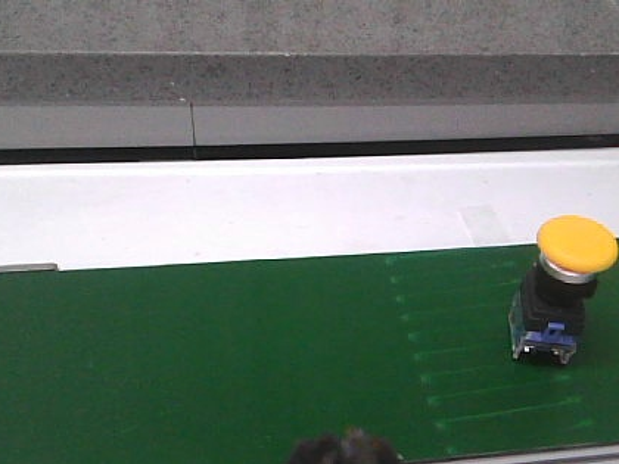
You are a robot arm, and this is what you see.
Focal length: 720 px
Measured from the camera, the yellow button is 35.0cm away.
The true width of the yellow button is 3.7cm.
